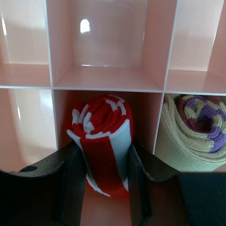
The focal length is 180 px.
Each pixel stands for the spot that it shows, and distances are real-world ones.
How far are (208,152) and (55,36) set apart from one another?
11.1 centimetres

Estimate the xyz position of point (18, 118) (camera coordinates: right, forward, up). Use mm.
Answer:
(-86, 168, -5)

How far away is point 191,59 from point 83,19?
0.094m

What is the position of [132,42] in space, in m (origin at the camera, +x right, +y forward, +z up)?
(0.016, 0.148, 0.057)

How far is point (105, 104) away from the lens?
0.112 meters

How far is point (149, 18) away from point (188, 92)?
0.070m

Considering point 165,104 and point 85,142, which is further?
point 165,104

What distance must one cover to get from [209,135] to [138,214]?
0.063m

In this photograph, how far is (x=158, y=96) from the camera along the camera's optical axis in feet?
0.347

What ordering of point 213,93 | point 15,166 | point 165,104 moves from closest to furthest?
point 213,93, point 165,104, point 15,166

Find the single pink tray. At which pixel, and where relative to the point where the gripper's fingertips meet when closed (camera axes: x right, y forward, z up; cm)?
(106, 79), offset (0.0, -3.3, 4.0)

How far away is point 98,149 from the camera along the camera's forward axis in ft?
0.331

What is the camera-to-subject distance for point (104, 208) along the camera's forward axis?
15.2 centimetres

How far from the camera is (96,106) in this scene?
0.111 metres

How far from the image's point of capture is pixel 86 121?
0.346 feet

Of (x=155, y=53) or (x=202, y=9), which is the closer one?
(x=155, y=53)

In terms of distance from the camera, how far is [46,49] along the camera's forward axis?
148mm

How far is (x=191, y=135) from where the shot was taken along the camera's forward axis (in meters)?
0.111
